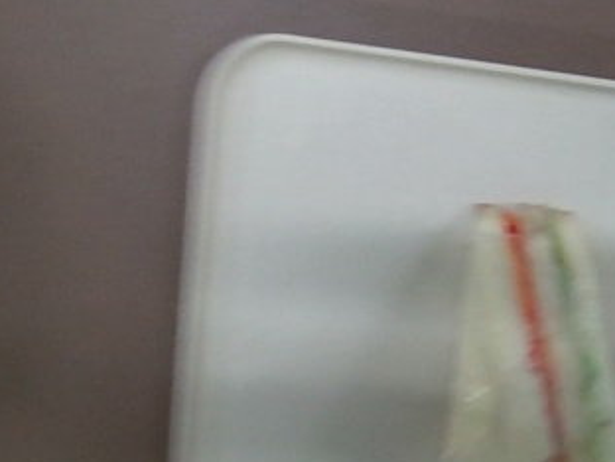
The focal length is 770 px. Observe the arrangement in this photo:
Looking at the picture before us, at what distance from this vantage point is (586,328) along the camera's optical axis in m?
0.353

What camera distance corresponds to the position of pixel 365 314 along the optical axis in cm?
36.6

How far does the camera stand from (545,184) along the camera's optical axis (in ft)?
1.141

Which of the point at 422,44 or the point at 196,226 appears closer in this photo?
the point at 422,44

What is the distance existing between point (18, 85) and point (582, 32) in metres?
0.258

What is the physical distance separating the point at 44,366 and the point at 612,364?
278 millimetres

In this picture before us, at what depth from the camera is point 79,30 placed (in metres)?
0.364

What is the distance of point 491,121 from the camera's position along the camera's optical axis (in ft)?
1.138

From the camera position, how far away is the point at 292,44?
35.3cm

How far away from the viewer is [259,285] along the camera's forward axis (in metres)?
0.370

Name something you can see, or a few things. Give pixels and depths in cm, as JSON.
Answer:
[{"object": "sandwich", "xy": [535, 380], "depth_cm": 35.9}, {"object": "tray", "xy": [332, 228], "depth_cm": 36.2}]

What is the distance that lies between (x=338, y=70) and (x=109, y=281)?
5.83 inches

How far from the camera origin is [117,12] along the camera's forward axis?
0.362 metres

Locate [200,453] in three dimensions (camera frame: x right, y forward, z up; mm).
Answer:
(-53, 383, -111)

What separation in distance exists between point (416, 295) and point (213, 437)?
4.87 inches

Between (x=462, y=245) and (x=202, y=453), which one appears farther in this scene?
(x=202, y=453)

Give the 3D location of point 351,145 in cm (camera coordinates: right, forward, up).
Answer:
(2.1, 35.6, 3.9)
